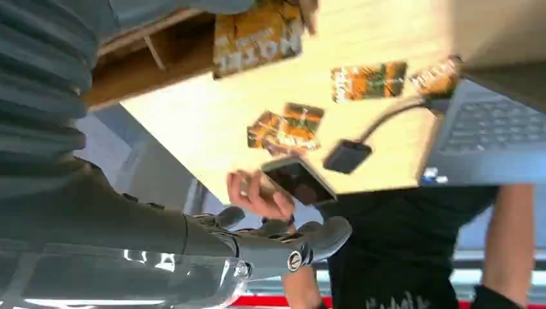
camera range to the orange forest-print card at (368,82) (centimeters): 40
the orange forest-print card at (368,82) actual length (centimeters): 10
